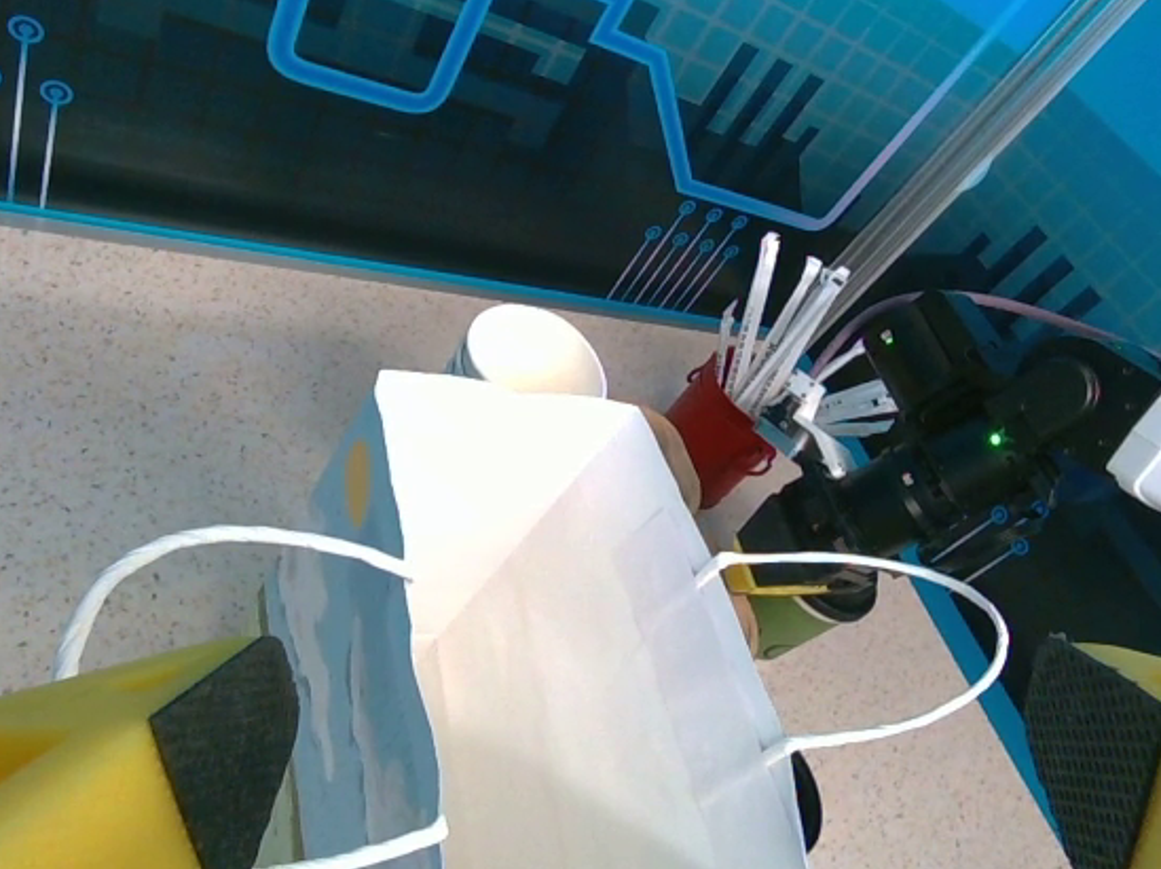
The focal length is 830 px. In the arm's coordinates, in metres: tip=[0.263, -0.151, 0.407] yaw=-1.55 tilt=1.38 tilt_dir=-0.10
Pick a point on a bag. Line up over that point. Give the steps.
Bag: at (599, 743)
Going straight down, the gripper lands: below the image
Gap right in the image ≈ 0.109 m
Gap up in the image ≈ 0.112 m
Image right, in the arm's axes = (cos(yaw), sin(yaw)) = (cos(-1.55), sin(-1.55)) = (0.021, -1.000)
Image up, in the arm's axes = (-sin(yaw), cos(yaw)) = (1.000, 0.021)
Move = gap right × image right + gap up × image up = 0.109 × (0.021, -1.000) + 0.112 × (1.000, 0.021) = (0.114, -0.107) m
New position = tip + move = (0.263, -0.151) + (0.114, -0.107) = (0.377, -0.258) m
Length of the move = √(0.114² + (-0.107)²) = 0.156 m
Lined up before the move (within 0.02 m)? 0.156 ≥ 0.02, so no
